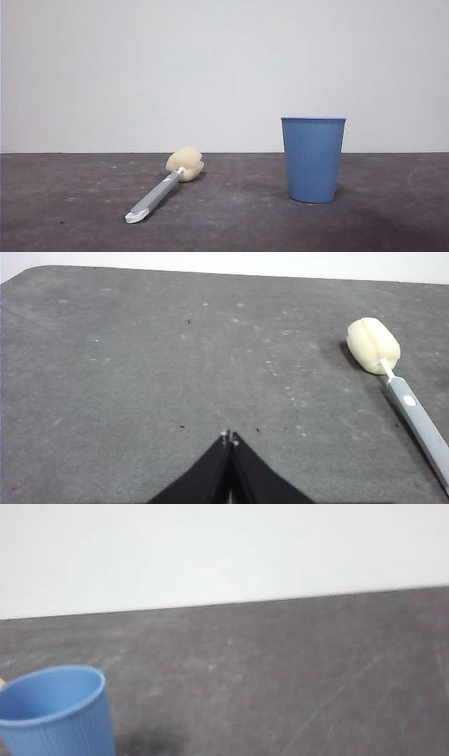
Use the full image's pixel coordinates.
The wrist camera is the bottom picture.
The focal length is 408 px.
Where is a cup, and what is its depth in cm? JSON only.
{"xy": [56, 741], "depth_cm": 25.9}
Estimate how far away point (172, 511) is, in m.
0.699
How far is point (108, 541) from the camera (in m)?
0.737
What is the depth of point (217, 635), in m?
0.630
